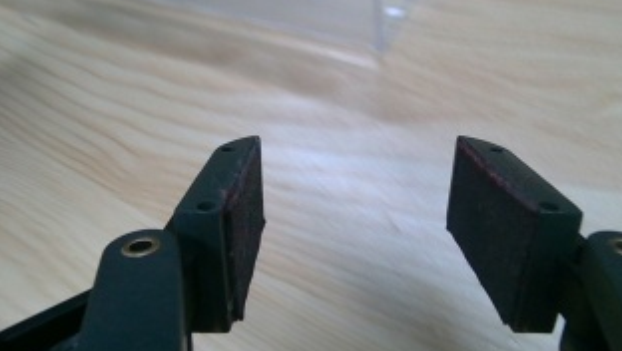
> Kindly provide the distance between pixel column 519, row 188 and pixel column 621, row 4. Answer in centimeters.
15.3 cm
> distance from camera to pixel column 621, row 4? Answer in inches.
6.8 in
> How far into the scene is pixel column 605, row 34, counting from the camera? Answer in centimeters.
16.7 cm
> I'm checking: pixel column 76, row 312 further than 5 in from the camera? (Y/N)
N
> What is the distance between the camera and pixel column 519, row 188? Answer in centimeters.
7.6 cm
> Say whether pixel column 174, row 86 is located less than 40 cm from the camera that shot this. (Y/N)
Y
